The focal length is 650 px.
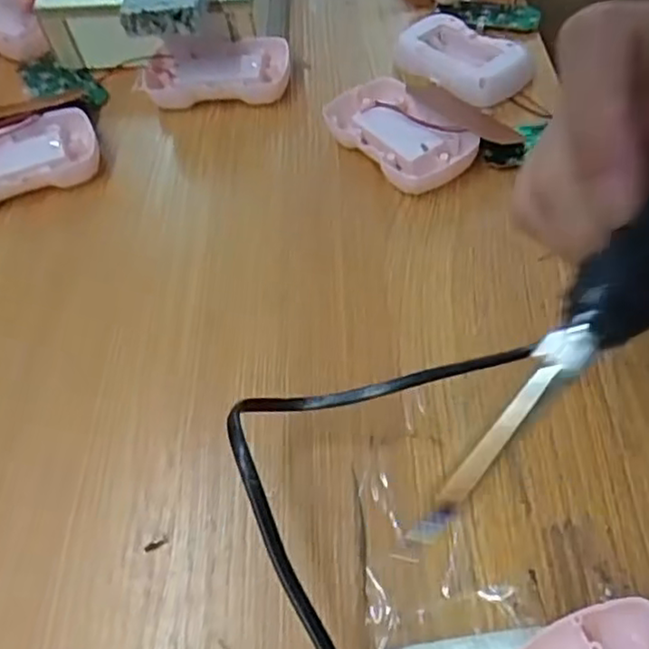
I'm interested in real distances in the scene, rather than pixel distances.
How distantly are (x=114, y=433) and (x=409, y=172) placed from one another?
196 mm

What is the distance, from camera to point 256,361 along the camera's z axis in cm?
30.0

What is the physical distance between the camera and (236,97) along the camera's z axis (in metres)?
0.412

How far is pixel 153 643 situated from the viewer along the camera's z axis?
0.232 metres

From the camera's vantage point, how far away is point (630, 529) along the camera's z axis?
0.752 feet

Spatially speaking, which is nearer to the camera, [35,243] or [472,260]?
[472,260]

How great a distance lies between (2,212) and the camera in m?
0.377

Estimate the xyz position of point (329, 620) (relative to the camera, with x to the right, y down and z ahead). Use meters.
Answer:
(0.003, 0.101, 0.225)

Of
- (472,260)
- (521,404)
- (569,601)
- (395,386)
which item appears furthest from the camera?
(472,260)

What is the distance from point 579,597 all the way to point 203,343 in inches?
7.48

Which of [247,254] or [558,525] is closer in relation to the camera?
[558,525]

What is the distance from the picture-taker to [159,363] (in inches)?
12.08

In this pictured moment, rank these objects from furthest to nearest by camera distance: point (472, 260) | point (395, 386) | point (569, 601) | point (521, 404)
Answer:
point (472, 260), point (395, 386), point (569, 601), point (521, 404)

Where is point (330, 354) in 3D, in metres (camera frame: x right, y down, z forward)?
(0.004, 0.013, 0.298)

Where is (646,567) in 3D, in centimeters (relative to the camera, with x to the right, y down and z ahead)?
(11.4, 8.6, 21.9)

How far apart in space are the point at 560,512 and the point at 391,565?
0.066m

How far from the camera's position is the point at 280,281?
333 mm

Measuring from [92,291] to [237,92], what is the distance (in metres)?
0.156

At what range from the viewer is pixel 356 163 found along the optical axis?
0.374 meters

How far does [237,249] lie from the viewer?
346 mm

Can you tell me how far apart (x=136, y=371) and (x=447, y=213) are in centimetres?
17.3

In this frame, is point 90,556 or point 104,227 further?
point 104,227

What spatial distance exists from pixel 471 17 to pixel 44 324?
338 millimetres
